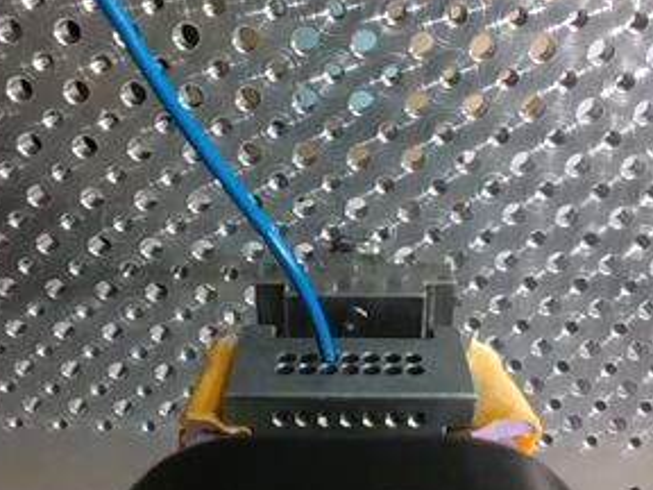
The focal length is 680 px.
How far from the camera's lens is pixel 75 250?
0.273 meters

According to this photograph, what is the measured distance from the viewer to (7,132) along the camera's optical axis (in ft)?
0.831

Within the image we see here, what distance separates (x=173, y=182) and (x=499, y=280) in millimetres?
134

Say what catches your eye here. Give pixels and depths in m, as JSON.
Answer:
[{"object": "perforated steel counter", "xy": [592, 146], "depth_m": 0.248}]

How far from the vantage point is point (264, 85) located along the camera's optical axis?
9.54 inches

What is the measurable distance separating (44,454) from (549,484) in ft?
0.968

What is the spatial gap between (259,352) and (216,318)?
0.546ft

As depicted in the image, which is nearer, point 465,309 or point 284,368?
point 284,368

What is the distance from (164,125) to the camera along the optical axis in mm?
251

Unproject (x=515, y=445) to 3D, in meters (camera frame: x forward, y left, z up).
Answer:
(0.116, -0.033, -0.035)

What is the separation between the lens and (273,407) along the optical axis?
0.112 m

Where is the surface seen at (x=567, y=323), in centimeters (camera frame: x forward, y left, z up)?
(28.1, -10.0, -3.3)

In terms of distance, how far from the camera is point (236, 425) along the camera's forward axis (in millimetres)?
114

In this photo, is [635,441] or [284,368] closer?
[284,368]

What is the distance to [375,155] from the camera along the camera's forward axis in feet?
0.828

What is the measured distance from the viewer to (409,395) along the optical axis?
108mm

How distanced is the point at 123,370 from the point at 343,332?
203mm

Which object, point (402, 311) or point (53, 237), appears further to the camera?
point (53, 237)
